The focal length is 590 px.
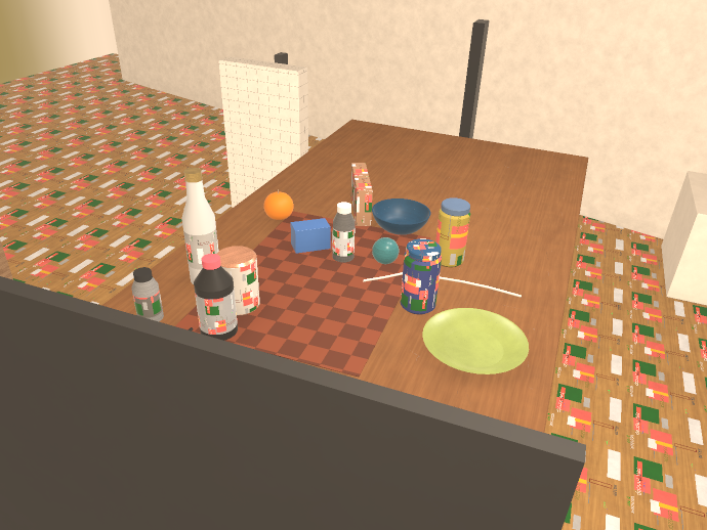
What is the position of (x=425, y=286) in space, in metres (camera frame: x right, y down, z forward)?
(0.131, 0.040, 1.073)

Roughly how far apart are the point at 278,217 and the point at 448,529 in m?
0.946

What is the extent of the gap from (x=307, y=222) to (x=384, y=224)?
0.573ft

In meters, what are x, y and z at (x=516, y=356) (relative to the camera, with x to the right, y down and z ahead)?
(0.275, 0.154, 0.990)

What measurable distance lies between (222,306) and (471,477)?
23.10 inches

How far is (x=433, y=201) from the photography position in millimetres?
1542

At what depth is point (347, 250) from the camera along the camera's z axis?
4.101 ft

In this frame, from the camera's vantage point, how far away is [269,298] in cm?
114.3

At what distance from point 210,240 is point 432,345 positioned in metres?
0.461

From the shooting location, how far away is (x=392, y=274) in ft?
3.996

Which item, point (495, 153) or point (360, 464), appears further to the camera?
point (495, 153)

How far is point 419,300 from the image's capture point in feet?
3.569

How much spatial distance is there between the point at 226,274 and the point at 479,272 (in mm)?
538

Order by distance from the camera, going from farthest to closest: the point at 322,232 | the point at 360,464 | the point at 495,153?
the point at 495,153 > the point at 322,232 > the point at 360,464

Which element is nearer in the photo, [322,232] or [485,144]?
[322,232]

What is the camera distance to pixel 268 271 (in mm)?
1224

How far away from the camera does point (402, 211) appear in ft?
4.712

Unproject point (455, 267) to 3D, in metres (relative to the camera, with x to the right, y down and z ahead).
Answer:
(0.218, 0.005, 1.261)

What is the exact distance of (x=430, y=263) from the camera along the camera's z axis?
1052mm

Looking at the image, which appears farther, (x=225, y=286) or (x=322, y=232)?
(x=322, y=232)

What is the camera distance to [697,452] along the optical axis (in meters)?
1.976

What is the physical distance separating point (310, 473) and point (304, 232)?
72.8 centimetres

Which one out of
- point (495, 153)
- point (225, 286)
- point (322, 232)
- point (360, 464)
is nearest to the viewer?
point (360, 464)
